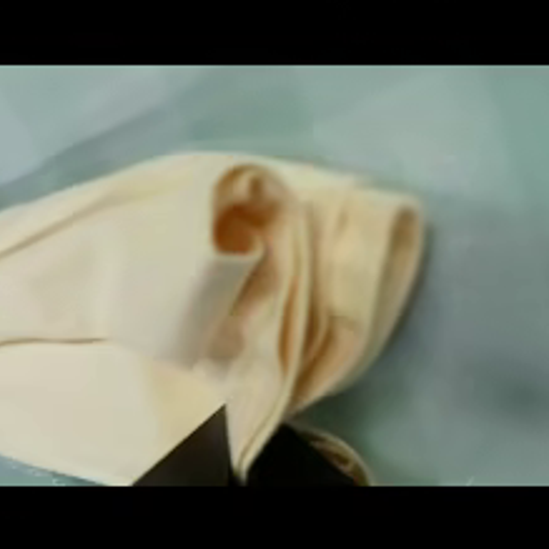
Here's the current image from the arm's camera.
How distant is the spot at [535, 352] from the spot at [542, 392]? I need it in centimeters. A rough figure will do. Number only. 1
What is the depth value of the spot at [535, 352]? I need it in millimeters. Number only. 137
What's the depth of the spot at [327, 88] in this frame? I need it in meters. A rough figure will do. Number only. 0.14
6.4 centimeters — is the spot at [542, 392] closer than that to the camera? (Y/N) N.
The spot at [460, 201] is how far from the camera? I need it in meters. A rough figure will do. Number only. 0.13
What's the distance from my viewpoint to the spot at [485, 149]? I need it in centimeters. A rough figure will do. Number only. 12
